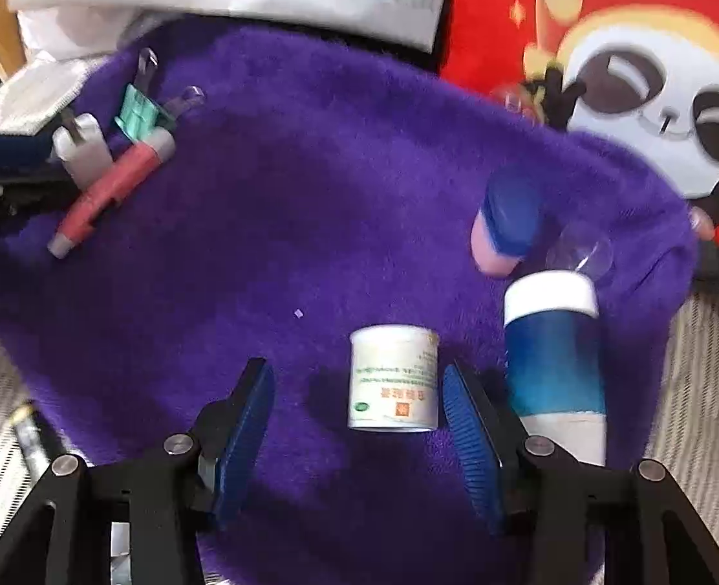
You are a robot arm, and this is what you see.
Distance from camera to the purple towel at (319, 228) minus distance to the surface at (184, 386): what is it?
(A) 3.0cm
(B) 10.7cm
(C) 7.0cm
(D) 4.6cm
Answer: A
Compare the depth of the surface at (399, 149) and the surface at (590, 50). Which is farther?
(A) the surface at (399, 149)
(B) the surface at (590, 50)
Answer: A
Less than 19cm from the camera: is that where the surface at (213, 579) is?
(A) No
(B) Yes
Answer: B
please estimate depth for the surface at (406, 397)
(A) 11.3cm
(B) 19.3cm
Answer: A
How far from the camera would you say the surface at (423, 500) is?
(A) 18.8cm
(B) 12.2cm
Answer: B
The surface at (335, 575) — depth?
(A) 10.7cm
(B) 21.8cm
(C) 5.2cm
Answer: A
